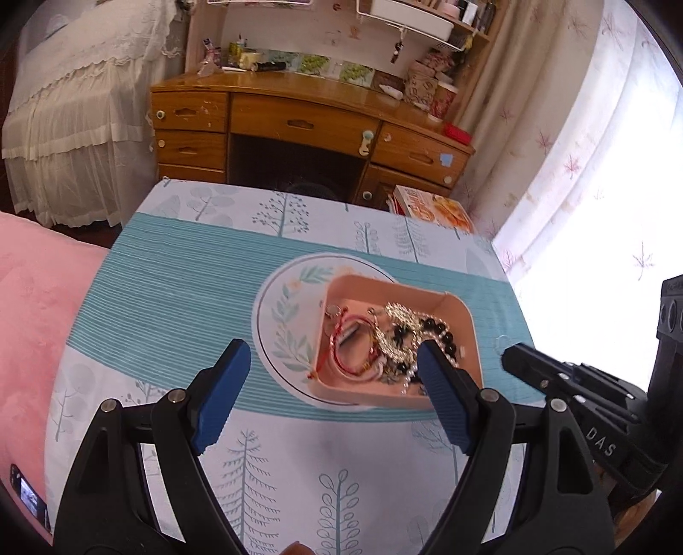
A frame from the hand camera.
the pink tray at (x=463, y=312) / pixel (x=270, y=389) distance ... 226mm.
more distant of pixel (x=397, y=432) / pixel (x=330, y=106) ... Pixel (x=330, y=106).
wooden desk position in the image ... (x=299, y=124)
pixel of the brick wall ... Not in this picture.
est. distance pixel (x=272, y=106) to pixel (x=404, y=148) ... 442mm.
